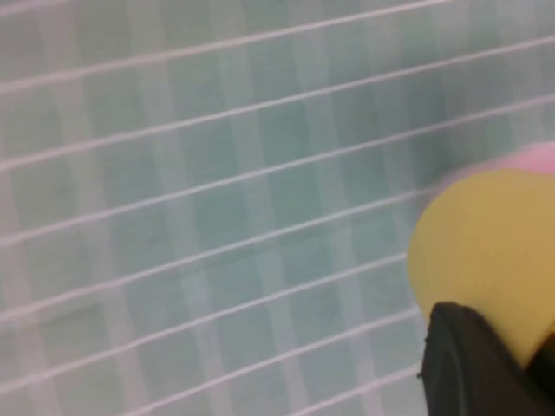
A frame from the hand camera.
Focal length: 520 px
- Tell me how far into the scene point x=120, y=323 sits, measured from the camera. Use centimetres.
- 30.3 cm
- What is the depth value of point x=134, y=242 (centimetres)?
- 30.4 cm
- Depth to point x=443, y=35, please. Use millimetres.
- 333 mm
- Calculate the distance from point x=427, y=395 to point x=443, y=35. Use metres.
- 0.276 m
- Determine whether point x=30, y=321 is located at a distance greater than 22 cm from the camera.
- yes
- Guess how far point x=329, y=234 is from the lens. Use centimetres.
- 32.5 cm
